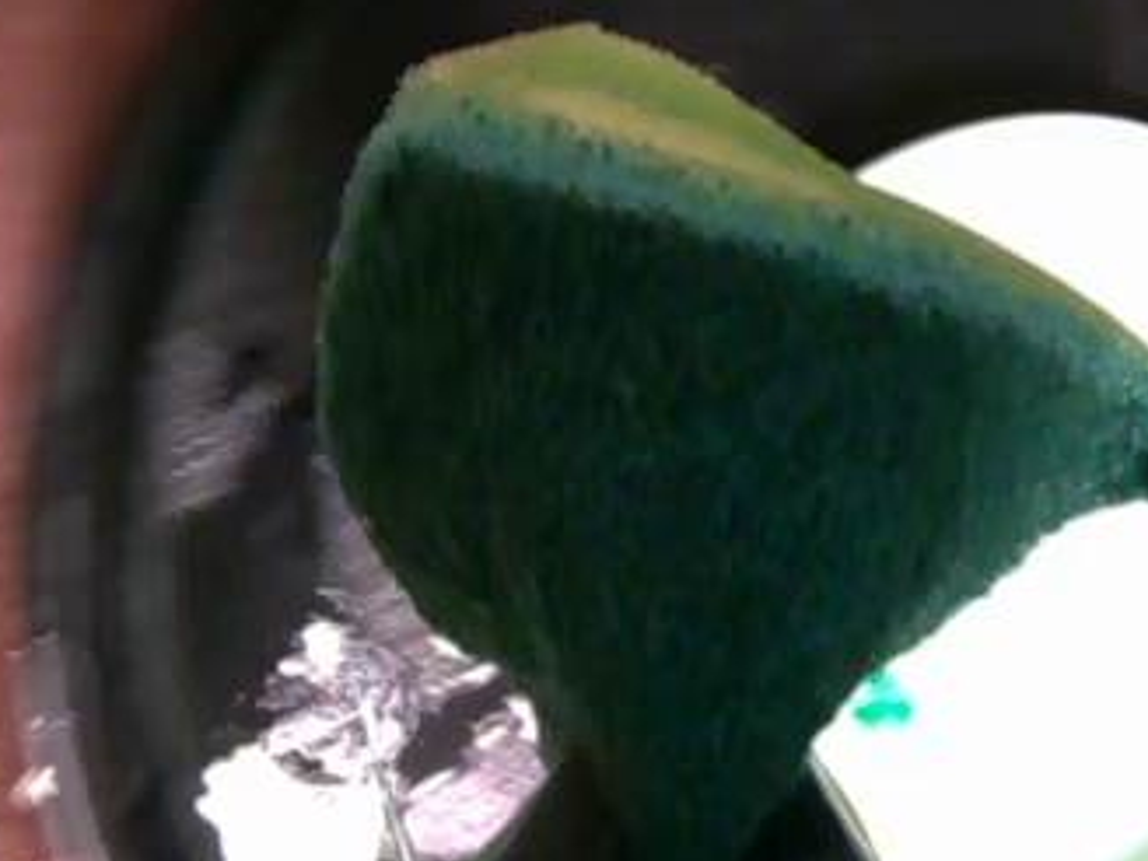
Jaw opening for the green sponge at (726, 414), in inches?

1.8 inches wide.

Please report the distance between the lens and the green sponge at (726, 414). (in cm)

Estimated at 7.6 centimetres.

